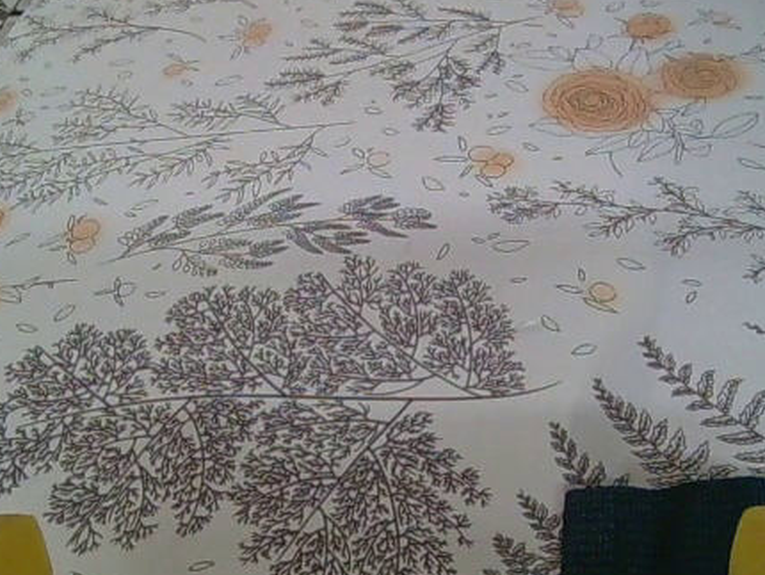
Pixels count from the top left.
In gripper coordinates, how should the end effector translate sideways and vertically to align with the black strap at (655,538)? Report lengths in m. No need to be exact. It's 0.06 metres to the right and 0.04 metres down in the gripper's frame.
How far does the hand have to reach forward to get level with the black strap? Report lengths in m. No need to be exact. Something like 0.04 metres.
